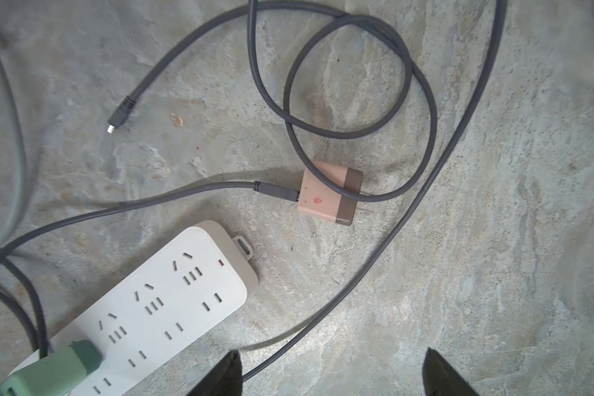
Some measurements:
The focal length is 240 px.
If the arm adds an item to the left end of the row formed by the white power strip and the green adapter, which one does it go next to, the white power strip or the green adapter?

The green adapter.

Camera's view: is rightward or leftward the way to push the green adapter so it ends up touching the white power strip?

Rightward.

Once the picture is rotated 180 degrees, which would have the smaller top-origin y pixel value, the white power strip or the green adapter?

The green adapter.

